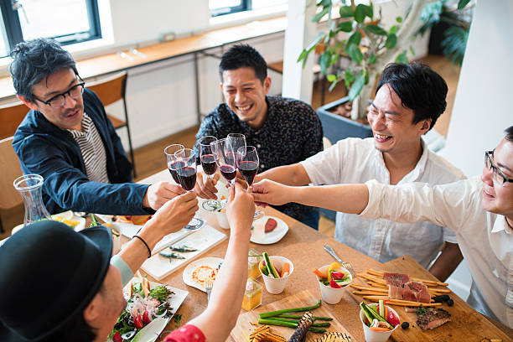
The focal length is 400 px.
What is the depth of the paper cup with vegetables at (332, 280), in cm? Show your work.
Endpoints: (326, 265), (338, 303)
Real size ≈ 13.2 cm
Size in pixels = √((338 - 326)² + (303 - 265)²) = 40 px
Distance from the camera = focal length · real size / size in pixels = 400 · 13.2 / 40 = 132.0 cm
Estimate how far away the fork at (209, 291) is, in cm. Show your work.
Endpoints: (213, 279), (208, 301)
Real size ≈ 7.3 cm
Size in pixels = √((213 - 208)² + (301 - 279)²) = 23 px
Distance from the camera = focal length · real size / size in pixels = 400 · 7.3 / 23 = 127.0 cm
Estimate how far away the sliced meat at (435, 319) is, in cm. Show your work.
Endpoints: (415, 321), (451, 315)
Real size ≈ 11.2 cm
Size in pixels = √((451 - 415)² + (321 - 315)²) = 36 px
Distance from the camera = focal length · real size / size in pixels = 400 · 11.2 / 36 = 124.4 cm
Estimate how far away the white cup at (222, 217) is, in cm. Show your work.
Endpoints: (221, 208), (226, 229)
Real size ≈ 9.1 cm
Size in pixels = √((226 - 221)² + (229 - 208)²) = 22 px
Distance from the camera = focal length · real size / size in pixels = 400 · 9.1 / 22 = 165.5 cm
